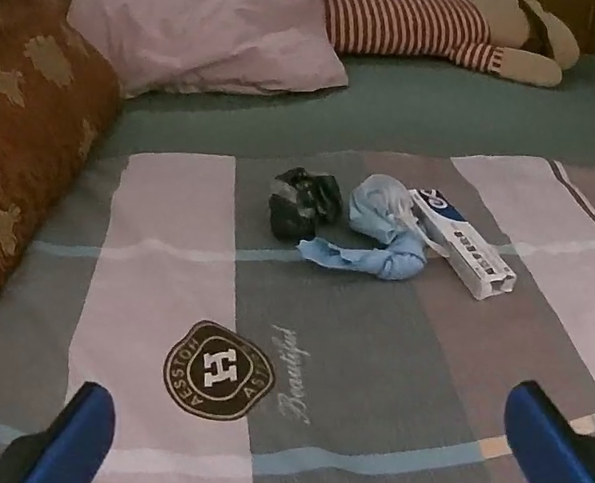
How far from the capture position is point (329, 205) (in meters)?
0.46

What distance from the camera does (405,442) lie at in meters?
0.29

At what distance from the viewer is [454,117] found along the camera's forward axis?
744 mm

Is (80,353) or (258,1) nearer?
(80,353)

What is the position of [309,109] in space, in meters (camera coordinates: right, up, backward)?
(0.018, 0.200, -0.725)

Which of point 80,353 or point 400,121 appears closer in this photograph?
point 80,353

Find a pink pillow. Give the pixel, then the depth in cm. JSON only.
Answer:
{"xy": [207, 13], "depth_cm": 74.7}

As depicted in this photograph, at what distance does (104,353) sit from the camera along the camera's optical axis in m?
0.34

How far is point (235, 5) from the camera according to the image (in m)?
0.76

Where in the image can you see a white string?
[406,218]

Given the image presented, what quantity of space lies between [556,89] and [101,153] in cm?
90.4

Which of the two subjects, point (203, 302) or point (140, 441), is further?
point (203, 302)

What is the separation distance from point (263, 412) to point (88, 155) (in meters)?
0.38

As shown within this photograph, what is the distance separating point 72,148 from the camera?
1.581 ft

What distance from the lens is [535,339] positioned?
0.37 meters

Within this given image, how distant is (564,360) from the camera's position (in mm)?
349

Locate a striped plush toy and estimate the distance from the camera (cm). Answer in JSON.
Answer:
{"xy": [447, 31], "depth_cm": 96.5}

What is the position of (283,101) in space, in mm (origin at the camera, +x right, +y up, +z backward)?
(-21, 215, -738)

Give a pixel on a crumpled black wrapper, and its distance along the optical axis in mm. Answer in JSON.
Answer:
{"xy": [299, 201], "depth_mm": 432}

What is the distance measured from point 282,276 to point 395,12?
77.1cm

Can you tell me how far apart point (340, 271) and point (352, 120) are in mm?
342
